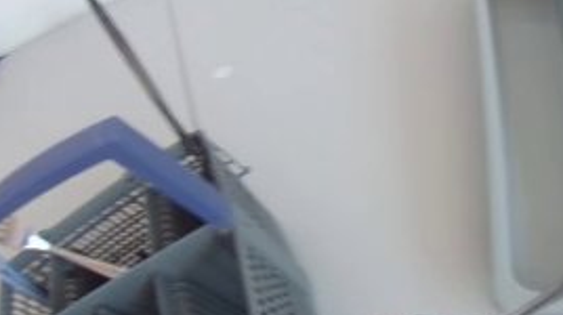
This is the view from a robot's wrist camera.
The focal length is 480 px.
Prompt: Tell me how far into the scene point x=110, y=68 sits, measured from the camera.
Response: 26.6 inches

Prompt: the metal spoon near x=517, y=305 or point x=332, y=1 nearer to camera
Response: the metal spoon near x=517, y=305

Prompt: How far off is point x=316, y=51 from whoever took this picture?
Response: 19.4 inches

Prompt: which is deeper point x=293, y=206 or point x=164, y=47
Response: point x=164, y=47

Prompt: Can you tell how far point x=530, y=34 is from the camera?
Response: 15.2 inches

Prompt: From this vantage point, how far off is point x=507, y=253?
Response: 10.2 inches

